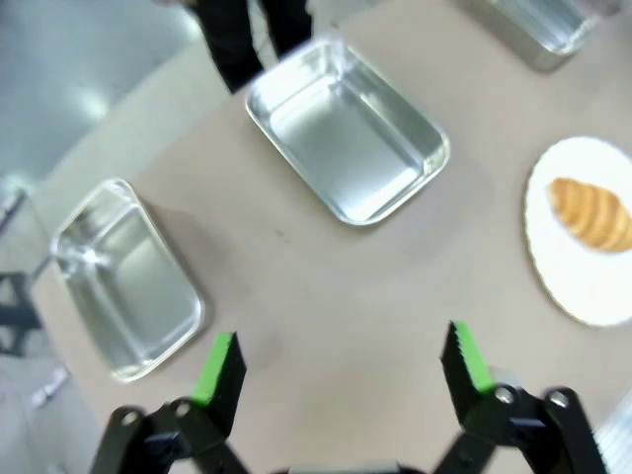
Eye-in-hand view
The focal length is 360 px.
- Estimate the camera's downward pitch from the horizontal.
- About 78°.
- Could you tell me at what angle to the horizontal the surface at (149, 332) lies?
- About 1°.
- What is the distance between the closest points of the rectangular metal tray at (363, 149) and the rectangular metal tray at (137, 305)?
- About 13.7 centimeters.
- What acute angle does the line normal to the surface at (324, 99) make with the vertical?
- About 3°.
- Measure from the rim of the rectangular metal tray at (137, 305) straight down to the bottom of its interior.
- About 5.2 centimeters.
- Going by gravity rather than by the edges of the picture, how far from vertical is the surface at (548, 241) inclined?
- About 84°.
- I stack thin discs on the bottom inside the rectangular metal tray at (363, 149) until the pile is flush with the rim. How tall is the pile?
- About 4.9 centimeters.
